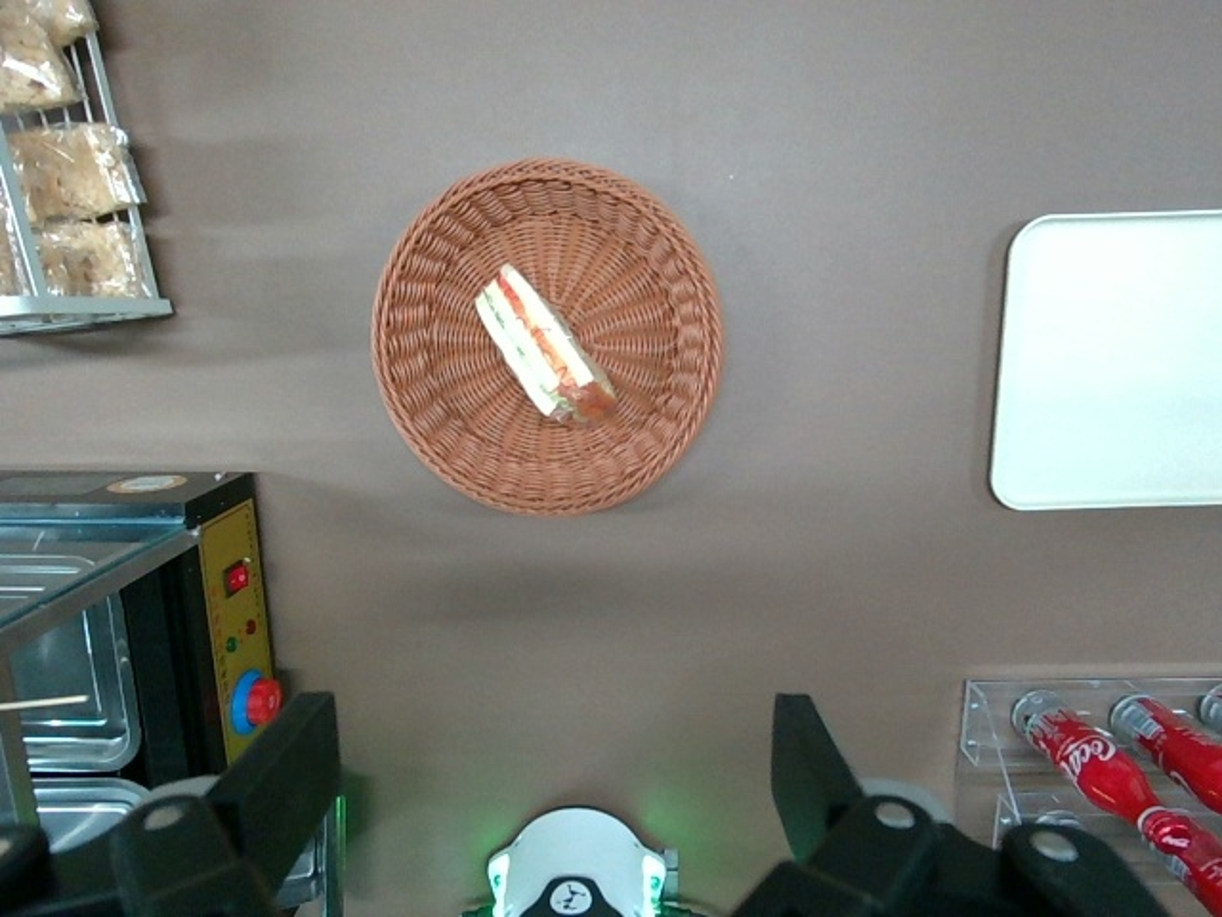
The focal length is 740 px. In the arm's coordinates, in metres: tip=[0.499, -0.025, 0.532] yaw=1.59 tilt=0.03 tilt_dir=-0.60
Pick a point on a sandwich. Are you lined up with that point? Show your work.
Sandwich: at (545, 344)
Where the gripper would land: (608, 419)
Error right in the picture ~ -0.046 m
Error up in the picture ~ 0.069 m
Picture right, in the arm's axes = (cos(yaw), sin(yaw)) = (cos(1.59), sin(1.59)) = (-0.019, 1.000)
Picture up, in the arm's axes = (-sin(yaw), cos(yaw)) = (-1.000, -0.019)
Move = error right * picture right + error up * picture up = -0.046 * (-0.019, 1.000) + 0.069 * (-1.000, -0.019) = (-0.068, -0.047) m
Target = tip + move = (0.499, -0.025) + (-0.068, -0.047) = (0.431, -0.072) m
Length of the move = sqrt((-0.068)**2 + (-0.047)**2) = 0.083 m
Lined up (within 0.02 m)? 0.083 >= 0.02, so no
